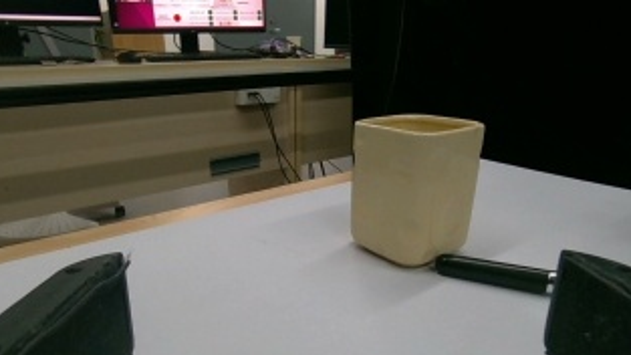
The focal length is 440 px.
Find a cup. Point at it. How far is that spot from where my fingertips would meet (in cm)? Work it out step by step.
Where the fingertips would meet: at (328, 270), depth: about 11.4 cm
Cup: at (416, 166), depth: about 31.5 cm
Ahead = object depth - fingertip depth = 31.5 - 11.4 = 20.1 cm
Right of the fingertips: about 8.0 cm
Down from the fingertips: about -6.2 cm
Distance = sqrt(ahead^2 + right^2 + down^2) = sqrt(20.1^2 + 8.0^2 + (-6.2)^2) = 22.5 cm
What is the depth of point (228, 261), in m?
0.375
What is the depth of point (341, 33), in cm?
249.3
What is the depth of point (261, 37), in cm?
193.7
